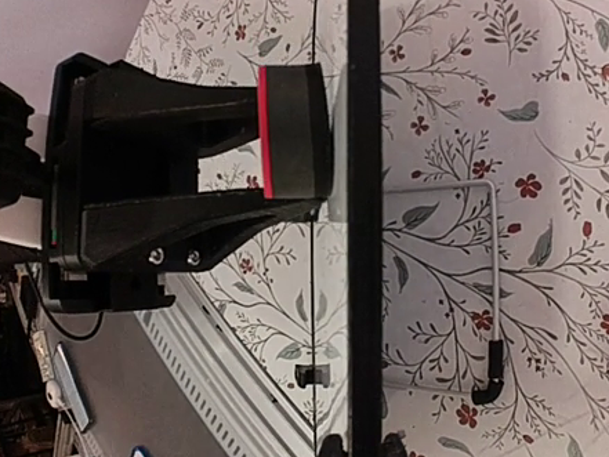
Checking: how far is the surface at 352,362 from my camera right now, in m? Tell me briefly. -> It's about 0.076 meters away.
Distance of the surface at 272,395 from the lens, in m? Tell me briefly. -> Close to 0.433 meters.
How far does the camera sit from the surface at 496,247, in m? Tell me briefly. -> It's about 0.295 meters away.
Say which is nearer to the lens: the surface at 398,269 or the surface at 272,373. Tell me briefly. -> Closer: the surface at 398,269
Give me the depth of the surface at 441,238. [m] Tell me briefly. -> 0.321 meters.
